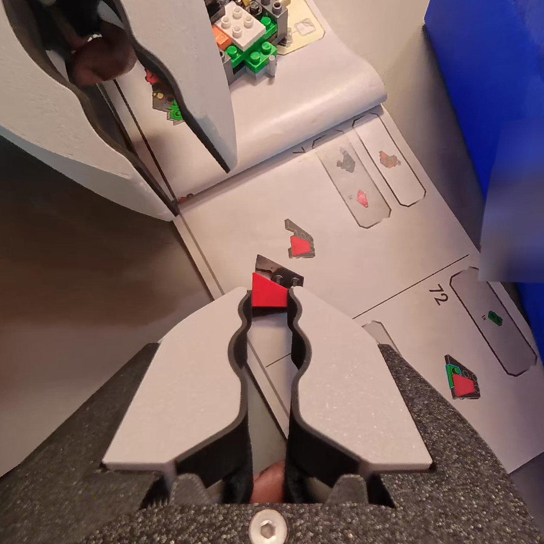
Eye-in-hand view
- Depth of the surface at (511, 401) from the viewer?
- about 137 millimetres
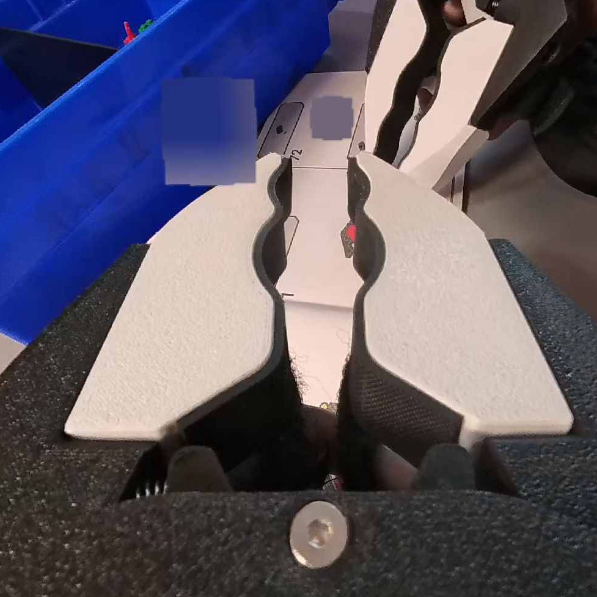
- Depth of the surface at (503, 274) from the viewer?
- about 86 millimetres
